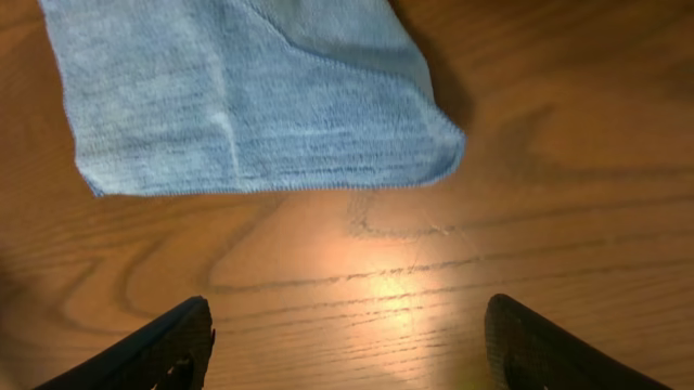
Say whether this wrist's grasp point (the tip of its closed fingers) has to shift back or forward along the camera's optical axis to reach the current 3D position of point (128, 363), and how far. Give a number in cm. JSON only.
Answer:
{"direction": "back", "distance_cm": 3.1}

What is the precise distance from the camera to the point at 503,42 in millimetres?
173

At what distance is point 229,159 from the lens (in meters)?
0.236

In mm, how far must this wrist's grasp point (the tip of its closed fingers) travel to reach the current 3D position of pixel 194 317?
38

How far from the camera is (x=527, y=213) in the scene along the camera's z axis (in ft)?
0.626

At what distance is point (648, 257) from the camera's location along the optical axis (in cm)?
17.8

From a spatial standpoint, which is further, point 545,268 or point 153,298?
point 153,298

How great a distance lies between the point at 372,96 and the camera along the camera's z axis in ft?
0.644

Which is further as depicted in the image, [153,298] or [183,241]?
[153,298]

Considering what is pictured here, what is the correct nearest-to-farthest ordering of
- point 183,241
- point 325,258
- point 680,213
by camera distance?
point 680,213 < point 325,258 < point 183,241

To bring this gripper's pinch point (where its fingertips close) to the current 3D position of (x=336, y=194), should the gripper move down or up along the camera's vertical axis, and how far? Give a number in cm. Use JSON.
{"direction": "up", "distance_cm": 3.4}

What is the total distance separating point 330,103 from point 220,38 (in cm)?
8.0

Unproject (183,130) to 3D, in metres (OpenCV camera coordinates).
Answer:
(-0.111, -0.044, 0.242)

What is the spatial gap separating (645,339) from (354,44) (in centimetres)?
22.2

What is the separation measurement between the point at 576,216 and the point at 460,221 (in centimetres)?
5.9

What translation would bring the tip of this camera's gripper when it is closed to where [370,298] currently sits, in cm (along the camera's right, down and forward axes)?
(1.8, 3.5, 13.9)

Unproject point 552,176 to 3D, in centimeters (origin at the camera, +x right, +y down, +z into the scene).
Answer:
(10.9, -0.9, 18.2)

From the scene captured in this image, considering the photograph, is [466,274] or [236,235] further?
[236,235]

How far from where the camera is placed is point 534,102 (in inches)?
6.93

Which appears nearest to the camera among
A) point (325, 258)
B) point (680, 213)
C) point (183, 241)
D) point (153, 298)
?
point (680, 213)

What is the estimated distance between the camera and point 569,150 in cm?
17.7

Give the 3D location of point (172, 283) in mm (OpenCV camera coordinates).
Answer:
(-140, 74, 286)

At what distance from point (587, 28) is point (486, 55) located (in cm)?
4.4

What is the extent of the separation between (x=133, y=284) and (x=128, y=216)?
63mm

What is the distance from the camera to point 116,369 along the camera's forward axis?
0.200 feet

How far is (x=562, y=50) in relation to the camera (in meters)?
0.167

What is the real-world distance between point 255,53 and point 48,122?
20.1 cm
